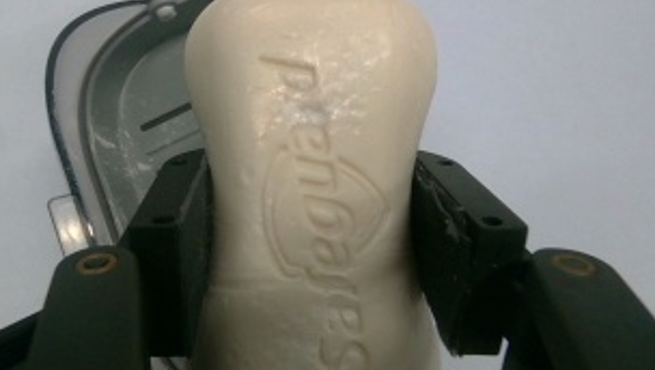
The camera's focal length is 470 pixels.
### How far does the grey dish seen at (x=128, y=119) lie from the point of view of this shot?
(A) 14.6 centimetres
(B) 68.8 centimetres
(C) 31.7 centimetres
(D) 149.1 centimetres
A

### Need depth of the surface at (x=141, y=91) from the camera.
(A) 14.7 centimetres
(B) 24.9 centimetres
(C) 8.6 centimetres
A

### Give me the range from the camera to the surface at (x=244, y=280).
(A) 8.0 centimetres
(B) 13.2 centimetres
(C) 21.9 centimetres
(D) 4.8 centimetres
A

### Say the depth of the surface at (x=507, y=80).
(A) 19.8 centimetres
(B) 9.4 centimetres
A

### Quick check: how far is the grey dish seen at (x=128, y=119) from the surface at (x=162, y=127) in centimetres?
1.2 centimetres.

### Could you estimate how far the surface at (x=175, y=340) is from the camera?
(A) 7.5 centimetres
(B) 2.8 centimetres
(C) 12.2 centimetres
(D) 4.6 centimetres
A

